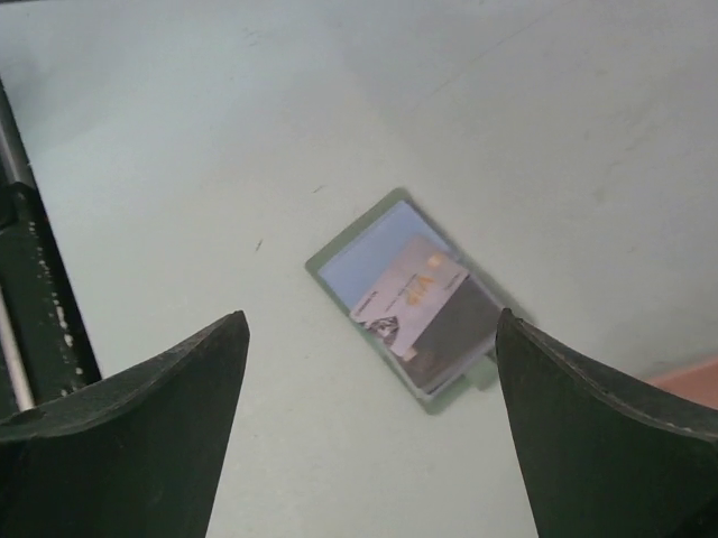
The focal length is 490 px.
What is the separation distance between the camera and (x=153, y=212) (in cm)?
44.8

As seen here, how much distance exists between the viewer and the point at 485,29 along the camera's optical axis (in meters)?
0.443

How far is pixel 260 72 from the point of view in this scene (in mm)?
471

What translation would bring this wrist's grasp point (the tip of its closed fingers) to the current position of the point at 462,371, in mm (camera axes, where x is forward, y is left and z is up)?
(216, -75, -61)

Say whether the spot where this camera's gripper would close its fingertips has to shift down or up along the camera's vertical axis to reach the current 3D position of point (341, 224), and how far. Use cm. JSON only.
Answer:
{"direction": "up", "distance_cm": 5.5}

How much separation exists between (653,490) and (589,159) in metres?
0.382

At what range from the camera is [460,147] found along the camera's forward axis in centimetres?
41.5

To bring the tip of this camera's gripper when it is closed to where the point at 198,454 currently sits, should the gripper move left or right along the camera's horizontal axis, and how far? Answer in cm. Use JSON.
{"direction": "left", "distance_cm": 3.9}

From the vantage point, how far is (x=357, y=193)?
1.375 ft

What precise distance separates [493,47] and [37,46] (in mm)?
479

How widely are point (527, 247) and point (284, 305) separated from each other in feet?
0.667

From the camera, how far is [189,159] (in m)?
0.457

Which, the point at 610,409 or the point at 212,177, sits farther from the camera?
the point at 212,177

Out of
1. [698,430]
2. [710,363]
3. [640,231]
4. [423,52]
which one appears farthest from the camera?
[423,52]

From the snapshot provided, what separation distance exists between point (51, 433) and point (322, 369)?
32.5 centimetres

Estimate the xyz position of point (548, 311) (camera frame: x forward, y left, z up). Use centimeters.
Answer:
(36.7, -14.5, -3.2)

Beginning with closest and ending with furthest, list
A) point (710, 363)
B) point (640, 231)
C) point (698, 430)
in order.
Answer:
point (698, 430)
point (710, 363)
point (640, 231)

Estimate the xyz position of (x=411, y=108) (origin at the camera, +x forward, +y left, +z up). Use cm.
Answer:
(43.3, -4.7, 14.5)

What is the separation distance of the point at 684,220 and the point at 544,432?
0.346m

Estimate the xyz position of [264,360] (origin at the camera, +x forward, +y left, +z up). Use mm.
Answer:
(394, 76, -74)

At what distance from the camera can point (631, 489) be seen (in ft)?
0.229

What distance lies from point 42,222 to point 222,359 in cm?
44.5

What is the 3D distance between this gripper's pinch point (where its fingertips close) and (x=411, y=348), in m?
0.233

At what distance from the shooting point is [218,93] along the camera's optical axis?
472 millimetres

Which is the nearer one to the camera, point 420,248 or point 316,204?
point 420,248

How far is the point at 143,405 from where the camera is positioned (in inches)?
3.27
